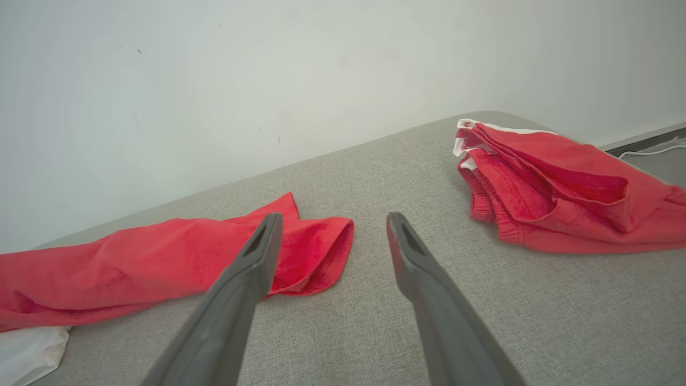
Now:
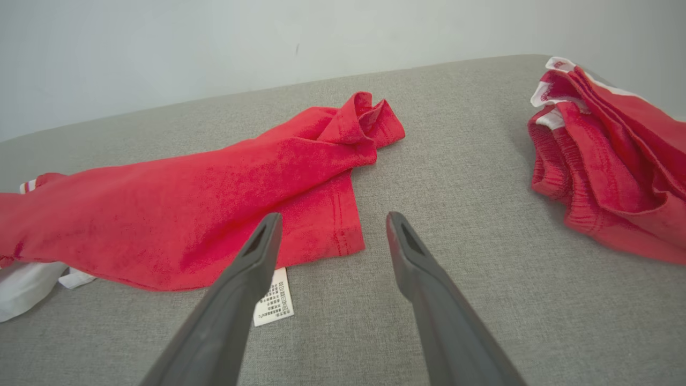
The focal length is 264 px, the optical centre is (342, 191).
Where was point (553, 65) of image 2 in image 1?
[463, 125]
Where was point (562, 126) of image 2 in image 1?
[476, 167]
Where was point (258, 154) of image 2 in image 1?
[251, 225]
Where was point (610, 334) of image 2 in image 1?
[555, 322]
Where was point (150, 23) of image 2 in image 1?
[154, 137]
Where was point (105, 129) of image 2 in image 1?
[117, 228]
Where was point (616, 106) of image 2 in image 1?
[509, 145]
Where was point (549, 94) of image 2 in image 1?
[467, 145]
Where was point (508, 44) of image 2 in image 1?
[450, 108]
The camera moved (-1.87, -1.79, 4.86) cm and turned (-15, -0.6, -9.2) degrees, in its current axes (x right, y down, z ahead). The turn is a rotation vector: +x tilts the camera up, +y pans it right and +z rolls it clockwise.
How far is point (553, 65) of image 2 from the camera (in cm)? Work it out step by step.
Same point in image 1: (463, 125)
Lens distortion: too large to triangulate
Estimated depth ~ 18.7 cm
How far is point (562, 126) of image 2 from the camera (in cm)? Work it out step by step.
Same point in image 1: (476, 167)
Lens distortion: too large to triangulate
Estimated depth ~ 17.3 cm
